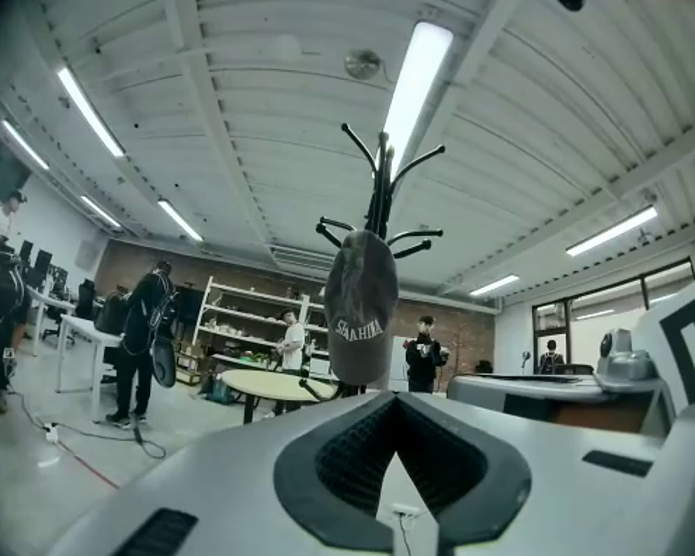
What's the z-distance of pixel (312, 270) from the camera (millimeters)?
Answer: approximately 4188 millimeters
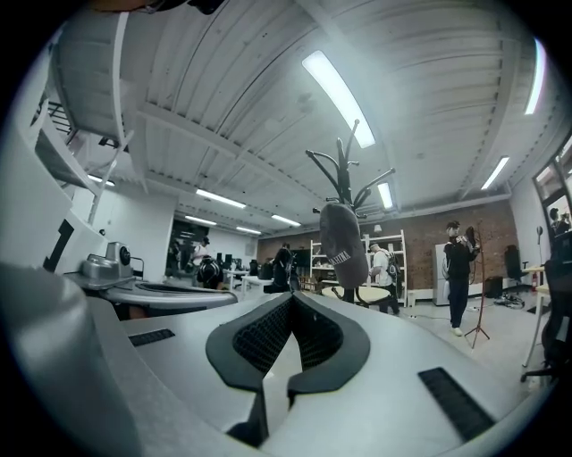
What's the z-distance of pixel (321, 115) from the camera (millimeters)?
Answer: approximately 1353 millimeters
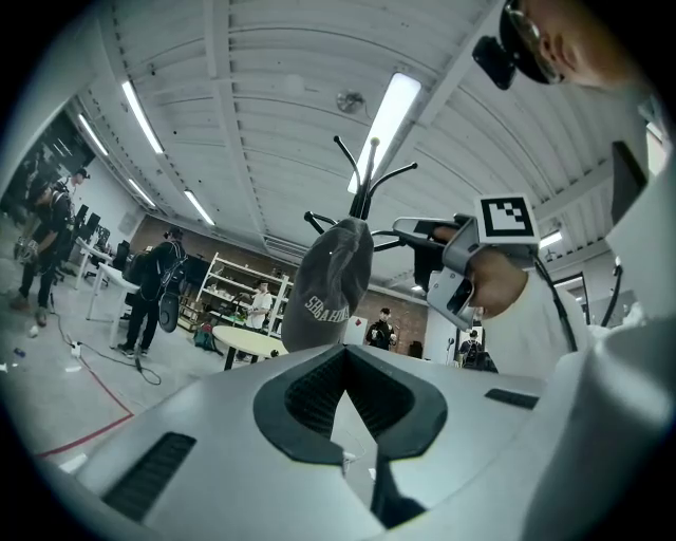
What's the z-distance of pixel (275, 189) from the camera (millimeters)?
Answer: approximately 2317 millimeters
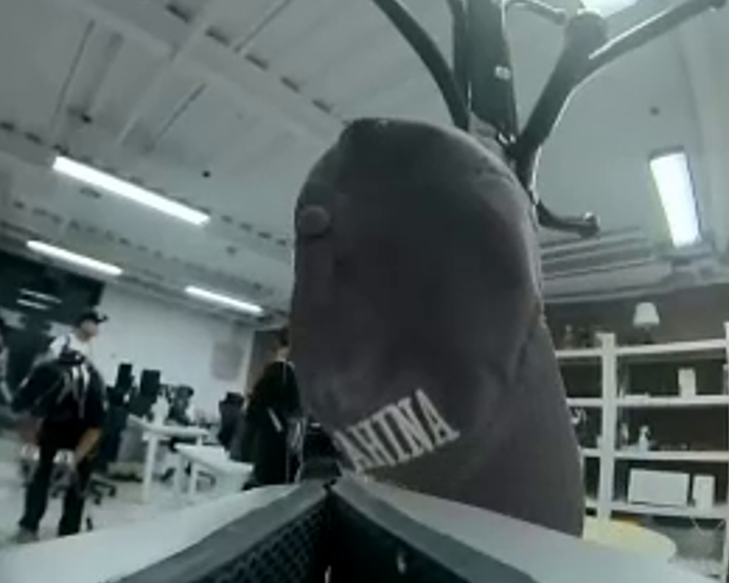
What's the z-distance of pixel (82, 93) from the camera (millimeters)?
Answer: approximately 2243 millimeters
